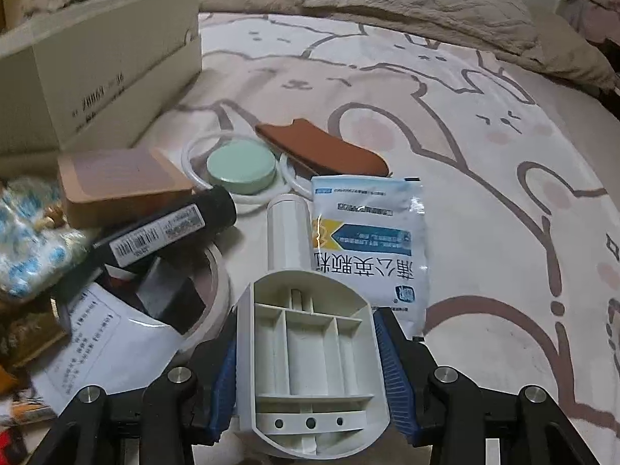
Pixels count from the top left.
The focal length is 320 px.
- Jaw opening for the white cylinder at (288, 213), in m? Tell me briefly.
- The width of the white cylinder at (288, 213) is 0.018 m.
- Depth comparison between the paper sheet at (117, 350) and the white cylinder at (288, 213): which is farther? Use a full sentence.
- Looking at the paper sheet at (117, 350) and the white cylinder at (288, 213), the one further back is the white cylinder.
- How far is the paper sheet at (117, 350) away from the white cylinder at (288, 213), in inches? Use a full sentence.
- The paper sheet at (117, 350) and the white cylinder at (288, 213) are 3.7 in apart.
